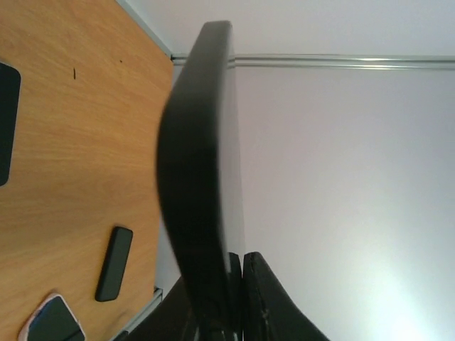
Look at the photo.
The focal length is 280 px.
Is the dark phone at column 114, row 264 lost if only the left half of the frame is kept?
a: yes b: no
b
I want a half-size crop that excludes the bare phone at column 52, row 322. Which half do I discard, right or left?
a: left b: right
a
